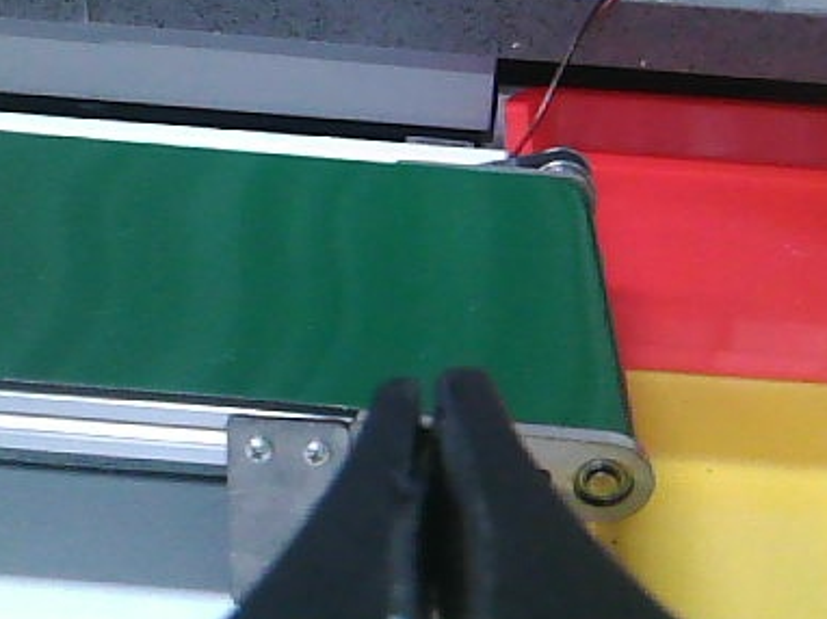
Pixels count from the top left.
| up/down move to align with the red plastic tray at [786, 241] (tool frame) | 15 centimeters down |
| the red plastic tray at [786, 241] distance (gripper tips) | 45 centimeters |
